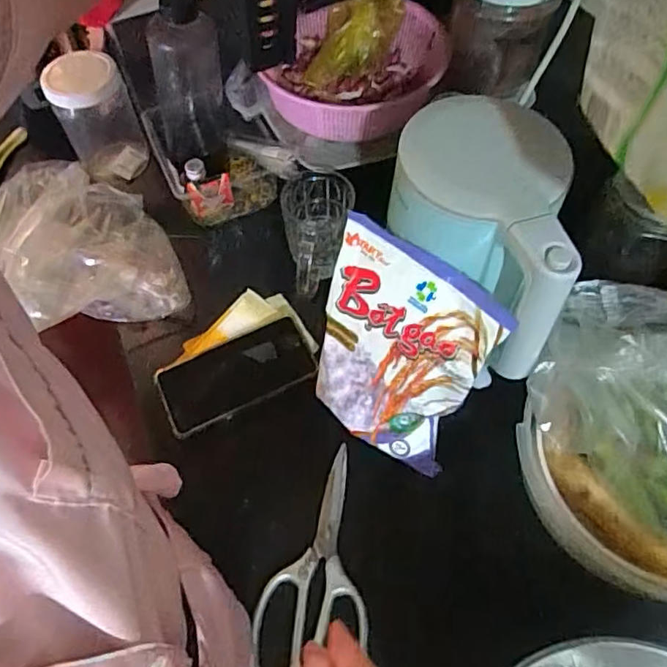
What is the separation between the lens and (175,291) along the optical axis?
63.9cm

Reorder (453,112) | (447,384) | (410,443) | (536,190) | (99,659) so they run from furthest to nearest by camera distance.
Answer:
(410,443)
(447,384)
(453,112)
(536,190)
(99,659)

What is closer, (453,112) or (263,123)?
(453,112)

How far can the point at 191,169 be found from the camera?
653mm

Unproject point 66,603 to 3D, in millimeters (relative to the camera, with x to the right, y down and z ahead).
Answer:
(-96, 96, 213)

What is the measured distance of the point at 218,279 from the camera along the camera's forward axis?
0.763 metres

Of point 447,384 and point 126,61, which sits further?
point 126,61

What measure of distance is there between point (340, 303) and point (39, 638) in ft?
1.129

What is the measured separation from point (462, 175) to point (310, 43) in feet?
1.351

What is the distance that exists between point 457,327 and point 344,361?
0.400 ft

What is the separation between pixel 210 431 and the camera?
0.580 meters

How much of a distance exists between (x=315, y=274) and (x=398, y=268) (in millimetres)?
202

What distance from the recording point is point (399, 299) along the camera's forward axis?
46.8cm

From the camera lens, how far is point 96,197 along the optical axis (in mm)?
708

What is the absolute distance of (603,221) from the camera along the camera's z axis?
585mm

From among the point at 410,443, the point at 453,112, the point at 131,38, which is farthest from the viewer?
the point at 131,38

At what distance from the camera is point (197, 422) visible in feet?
1.908

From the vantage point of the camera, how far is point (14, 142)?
0.799 metres

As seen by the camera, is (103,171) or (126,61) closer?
(126,61)

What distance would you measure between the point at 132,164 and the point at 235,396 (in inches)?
15.30

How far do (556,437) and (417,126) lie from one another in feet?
0.923

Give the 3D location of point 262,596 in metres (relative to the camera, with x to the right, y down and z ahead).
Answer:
(-0.061, 0.220, 0.507)

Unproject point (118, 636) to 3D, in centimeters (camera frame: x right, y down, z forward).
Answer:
(-8.2, 11.4, 22.7)
